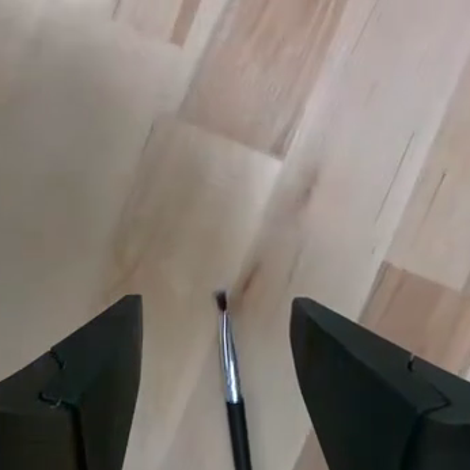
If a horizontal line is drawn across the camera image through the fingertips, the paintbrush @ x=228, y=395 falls below it.
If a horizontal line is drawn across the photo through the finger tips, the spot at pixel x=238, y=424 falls below it.
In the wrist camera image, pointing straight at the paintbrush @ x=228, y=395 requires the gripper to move down.
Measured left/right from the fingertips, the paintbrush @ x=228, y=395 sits 7 millimeters right.
